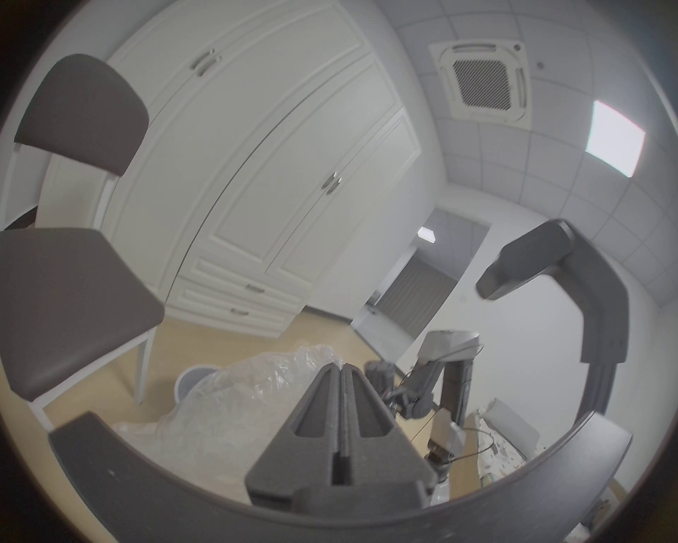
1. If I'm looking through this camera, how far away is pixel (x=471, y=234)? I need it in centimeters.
324.1
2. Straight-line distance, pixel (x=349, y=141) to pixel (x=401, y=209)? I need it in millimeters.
1537
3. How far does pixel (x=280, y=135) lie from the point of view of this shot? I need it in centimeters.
64.4
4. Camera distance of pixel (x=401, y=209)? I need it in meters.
2.166
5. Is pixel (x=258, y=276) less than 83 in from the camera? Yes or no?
Yes.
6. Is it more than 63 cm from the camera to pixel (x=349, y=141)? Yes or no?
Yes.
